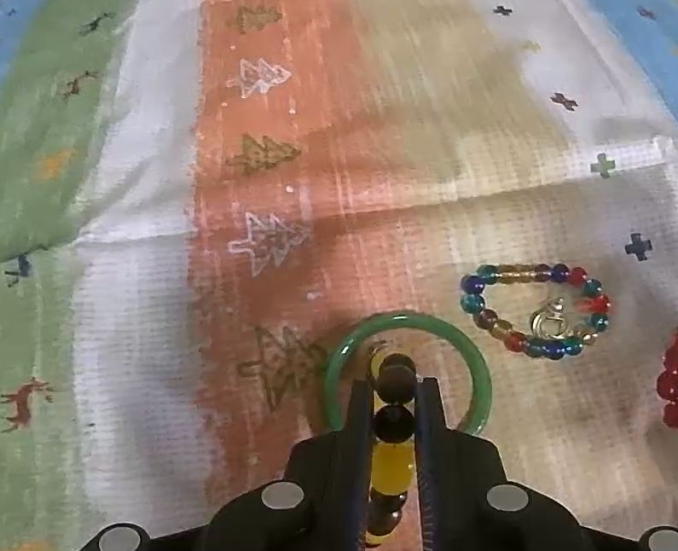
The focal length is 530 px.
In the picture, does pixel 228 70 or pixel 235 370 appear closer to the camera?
pixel 235 370

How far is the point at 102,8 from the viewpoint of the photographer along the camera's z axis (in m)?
0.396

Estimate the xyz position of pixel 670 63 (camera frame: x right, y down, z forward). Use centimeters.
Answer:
(25.4, -16.6, 32.3)

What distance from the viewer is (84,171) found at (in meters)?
0.298

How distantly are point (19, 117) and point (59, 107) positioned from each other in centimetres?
3.9

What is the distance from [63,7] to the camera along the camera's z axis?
1.350 ft

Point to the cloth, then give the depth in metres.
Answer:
(297,91), 0.321 metres

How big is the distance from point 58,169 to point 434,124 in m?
0.241

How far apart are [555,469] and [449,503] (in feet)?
0.498

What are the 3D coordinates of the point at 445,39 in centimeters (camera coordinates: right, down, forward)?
(7.2, -16.7, 33.8)

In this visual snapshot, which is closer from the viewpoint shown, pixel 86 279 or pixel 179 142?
pixel 86 279

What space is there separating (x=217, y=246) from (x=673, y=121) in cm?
30.2

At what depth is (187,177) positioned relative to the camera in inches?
11.41

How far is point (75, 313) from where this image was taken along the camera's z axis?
24.8cm

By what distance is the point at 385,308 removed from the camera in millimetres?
244

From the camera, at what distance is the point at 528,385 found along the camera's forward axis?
221mm

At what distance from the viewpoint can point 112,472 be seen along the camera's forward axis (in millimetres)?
208

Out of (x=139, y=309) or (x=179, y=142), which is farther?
(x=179, y=142)
